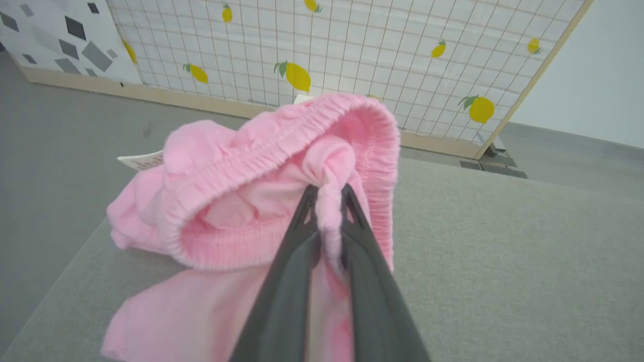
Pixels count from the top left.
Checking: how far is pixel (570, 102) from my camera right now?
0.907 m.
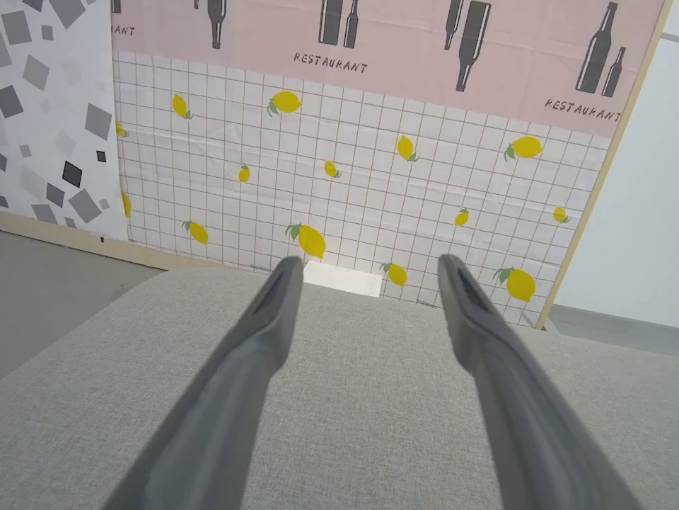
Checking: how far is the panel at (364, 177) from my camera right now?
0.882 m.
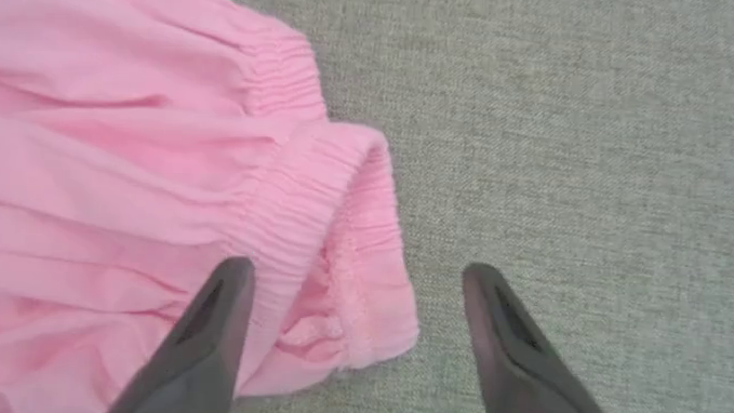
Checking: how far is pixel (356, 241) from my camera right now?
0.128 m.
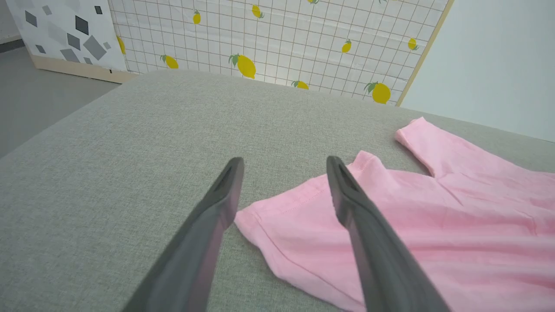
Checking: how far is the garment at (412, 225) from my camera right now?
0.189 m.
